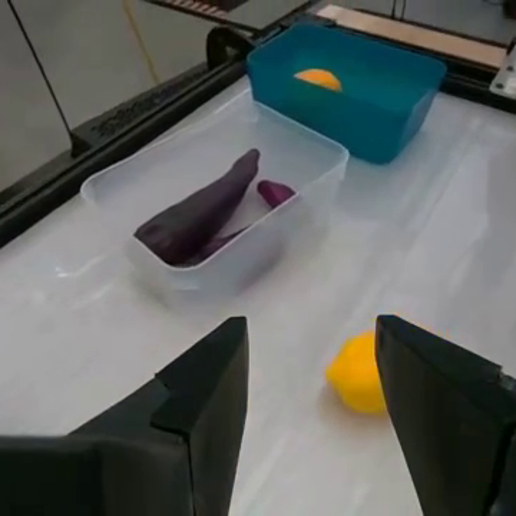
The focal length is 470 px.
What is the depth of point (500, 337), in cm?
34.1
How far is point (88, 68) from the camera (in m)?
2.36
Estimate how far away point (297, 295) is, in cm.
36.3
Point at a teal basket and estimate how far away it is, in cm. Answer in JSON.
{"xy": [369, 115], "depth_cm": 44.0}
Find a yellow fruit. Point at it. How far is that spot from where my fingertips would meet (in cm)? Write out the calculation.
Where the fingertips would meet: pixel (309, 343), depth ≈ 11.0 cm
Yellow fruit: pixel (353, 377), depth ≈ 27.9 cm
Ahead = object depth - fingertip depth = 27.9 - 11.0 = 16.9 cm
Right of the fingertips ≈ 4.2 cm
Down from the fingertips ≈ 5.0 cm
Total distance = √(ahead² + right² + down²) = √(16.9² + 4.2² + 5.0²) = 18.1 cm
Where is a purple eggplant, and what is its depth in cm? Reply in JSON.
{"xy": [187, 224], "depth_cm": 35.2}
